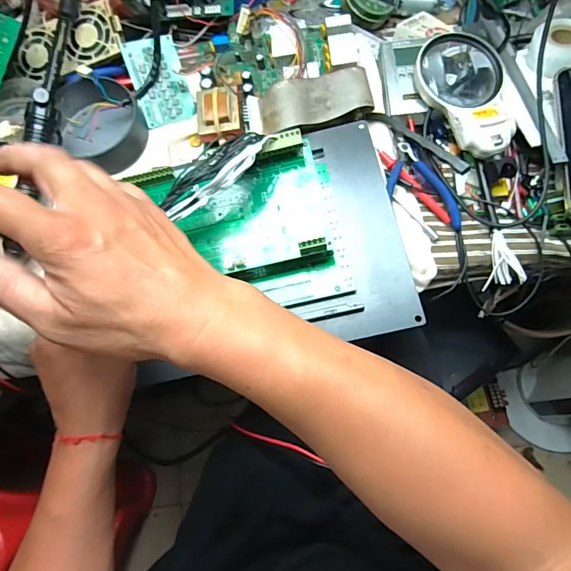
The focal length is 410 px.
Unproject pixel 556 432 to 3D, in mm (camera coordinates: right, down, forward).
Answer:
(634, 342, 951)

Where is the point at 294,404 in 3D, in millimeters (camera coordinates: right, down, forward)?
(5, 64, 222)

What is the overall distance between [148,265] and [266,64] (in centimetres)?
37.1

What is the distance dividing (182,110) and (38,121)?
0.501ft

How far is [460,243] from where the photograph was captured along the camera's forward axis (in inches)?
16.87

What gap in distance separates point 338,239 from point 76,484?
29.7 centimetres

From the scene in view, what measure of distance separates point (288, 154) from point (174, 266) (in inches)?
8.68

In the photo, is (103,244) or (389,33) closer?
(103,244)

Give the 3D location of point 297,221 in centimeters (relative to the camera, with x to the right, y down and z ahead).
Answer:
(1.2, -6.0, 38.2)

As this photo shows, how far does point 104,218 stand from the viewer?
0.219 meters

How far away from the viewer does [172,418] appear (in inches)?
40.32

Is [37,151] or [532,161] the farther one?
[532,161]

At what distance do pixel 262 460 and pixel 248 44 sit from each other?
477mm

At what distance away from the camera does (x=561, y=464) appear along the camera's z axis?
953mm

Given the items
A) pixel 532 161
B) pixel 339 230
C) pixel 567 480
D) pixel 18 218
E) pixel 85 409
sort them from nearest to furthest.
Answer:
pixel 18 218
pixel 85 409
pixel 339 230
pixel 532 161
pixel 567 480

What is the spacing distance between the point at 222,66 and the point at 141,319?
394 millimetres

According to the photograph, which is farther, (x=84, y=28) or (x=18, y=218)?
(x=84, y=28)

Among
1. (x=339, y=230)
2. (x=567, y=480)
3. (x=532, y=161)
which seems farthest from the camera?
(x=567, y=480)

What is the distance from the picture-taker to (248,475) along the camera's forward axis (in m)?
0.456

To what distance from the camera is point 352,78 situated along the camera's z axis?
1.416 ft

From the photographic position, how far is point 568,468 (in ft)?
3.109

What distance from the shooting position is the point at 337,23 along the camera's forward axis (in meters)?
0.467

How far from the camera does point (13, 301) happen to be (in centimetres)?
21.2
